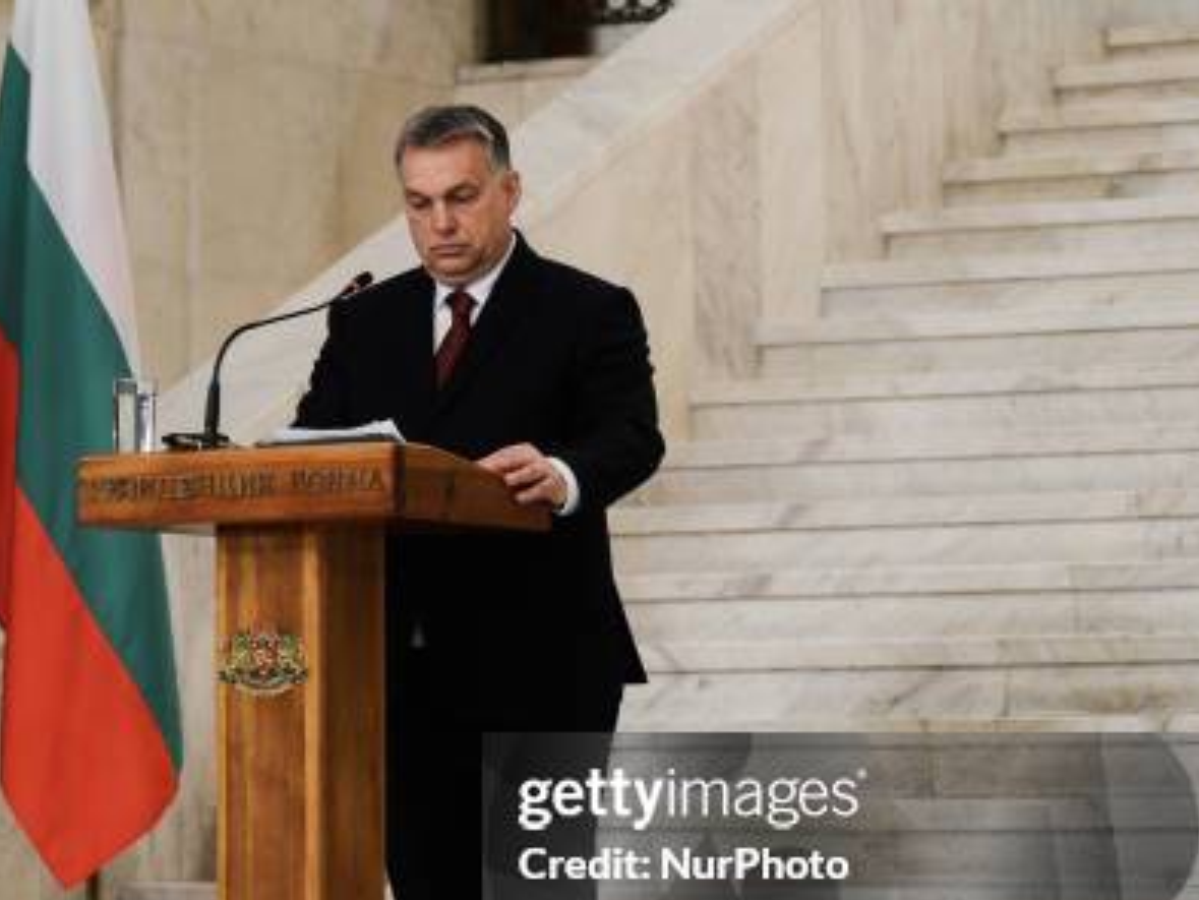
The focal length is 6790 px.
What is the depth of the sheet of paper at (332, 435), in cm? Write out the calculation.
Opposite edges: (258, 441), (404, 437)
Actual size across the view ≈ 20.0 cm
Size in the image = √((404 − 258)² + (441 − 437)²) = 146 px
Distance = focal length × actual size ÷ size in the image = 6790 × 20.0 ÷ 146 = 930.1 cm
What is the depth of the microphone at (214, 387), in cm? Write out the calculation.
Opposite edges: (362, 271), (201, 450)
Actual size across the view ≈ 33.7 cm
Size in the image = √((362 − 201)² + (450 − 271)²) = 241 px
Distance = focal length × actual size ÷ size in the image = 6790 × 33.7 ÷ 241 = 949.5 cm
